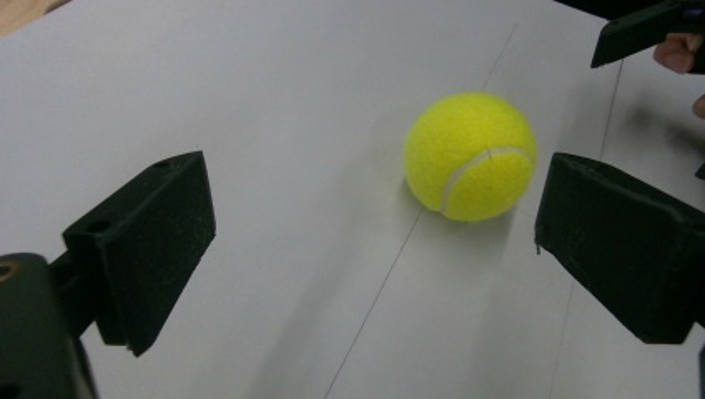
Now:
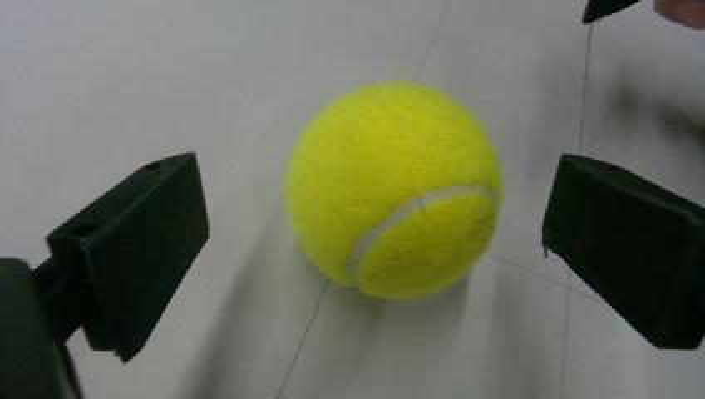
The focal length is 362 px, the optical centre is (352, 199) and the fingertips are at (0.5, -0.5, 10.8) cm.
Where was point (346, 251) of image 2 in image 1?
[445, 180]
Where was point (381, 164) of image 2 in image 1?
[469, 132]
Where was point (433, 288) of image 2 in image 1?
[491, 209]
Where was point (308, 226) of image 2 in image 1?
[422, 167]
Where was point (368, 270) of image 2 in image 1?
[455, 191]
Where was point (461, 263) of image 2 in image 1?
[509, 192]
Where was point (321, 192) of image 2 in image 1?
[433, 146]
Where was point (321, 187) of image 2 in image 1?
[434, 144]
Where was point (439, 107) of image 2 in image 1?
[502, 106]
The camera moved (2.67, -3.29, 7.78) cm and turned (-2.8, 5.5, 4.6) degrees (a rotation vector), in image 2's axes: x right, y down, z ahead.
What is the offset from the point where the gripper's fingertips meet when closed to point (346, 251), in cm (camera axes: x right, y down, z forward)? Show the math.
Match in image 1: (445, 180)
Lens distortion: small
Without the rotation = (445, 180) rotated by (2.8, -5.5, -4.6) degrees = (407, 157)
Shift in y = 157 - 251 = -94 px
Pixels from centre = 157 - 199 = -42 px
Depth = (focal length * move down - pixels from centre * move ahead) / shift = (362 * (-3.29) - (-42) * 7.78) / (-94) = (-1190.98 - (-326.76)) / (-94) = -864.22 / (-94) = 9.2 cm
Right of the camera = (x - centre x) * depth / focal length = (346 - 352) * 9.2 / 362 = -0.2 cm
Down from the camera = (y - centre y) * depth / focal length = (251 - 199) * 9.2 / 362 = 1.3 cm
From the fingertips = (right, down, depth) - fingertips = (-0.2, 1.3, 9.2) - (0.5, -0.5, 10.8) = (-0.7, 1.8, -1.6) cm
Would closing now pinch that exact spot? maybe
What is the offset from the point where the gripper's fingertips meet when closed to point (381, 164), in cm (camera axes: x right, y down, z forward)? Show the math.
Match in image 1: (469, 132)
Lens distortion: small
Without the rotation = (469, 132) rotated by (2.8, -5.5, -4.6) degrees = (426, 108)
Shift in y = 108 - 164 = -56 px
Pixels from centre = 108 - 199 = -91 px
Depth = (focal length * move down - pixels from centre * move ahead) / shift = (362 * (-3.29) - (-91) * 7.78) / (-56) = (-1190.98 - (-707.98)) / (-56) = -483 / (-56) = 8.6 cm
Right of the camera = (x - centre x) * depth / focal length = (381 - 352) * 8.6 / 362 = 0.7 cm
Down from the camera = (y - centre y) * depth / focal length = (164 - 199) * 8.6 / 362 = -0.8 cm
From the fingertips = (right, down, depth) - fingertips = (0.7, -0.8, 8.6) - (0.5, -0.5, 10.8) = (0.2, -0.3, -2.2) cm
Would closing now pinch that exact spot? maybe
